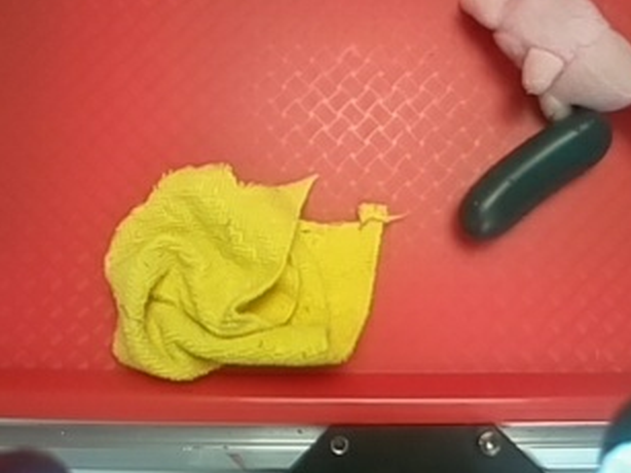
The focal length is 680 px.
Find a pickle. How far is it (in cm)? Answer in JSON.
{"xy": [533, 177], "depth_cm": 26.6}
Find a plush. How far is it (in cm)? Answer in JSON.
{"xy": [570, 56], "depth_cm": 25.7}
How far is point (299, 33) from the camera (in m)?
0.29
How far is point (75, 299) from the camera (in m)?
0.28
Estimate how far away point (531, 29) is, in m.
0.26
